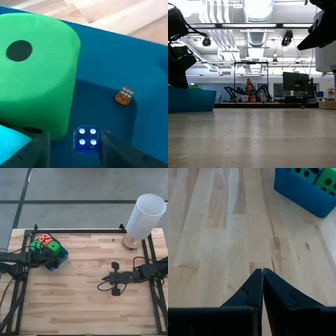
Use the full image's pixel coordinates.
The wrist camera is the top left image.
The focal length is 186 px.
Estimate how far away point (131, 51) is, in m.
0.155
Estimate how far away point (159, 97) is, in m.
0.162
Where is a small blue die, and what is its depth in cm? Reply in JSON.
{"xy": [87, 139], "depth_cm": 10.5}
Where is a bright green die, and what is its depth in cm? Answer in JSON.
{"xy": [16, 74], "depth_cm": 11.5}
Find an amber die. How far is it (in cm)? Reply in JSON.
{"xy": [124, 95], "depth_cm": 18.5}
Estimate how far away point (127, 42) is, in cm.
14.9
